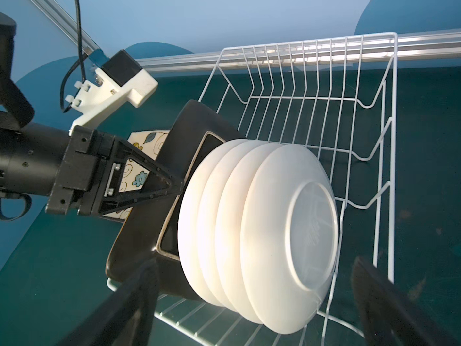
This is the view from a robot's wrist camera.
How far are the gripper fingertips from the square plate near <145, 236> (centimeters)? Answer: 16.5cm
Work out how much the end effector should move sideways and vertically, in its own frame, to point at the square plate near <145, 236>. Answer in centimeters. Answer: 10.5cm left, 8.4cm down
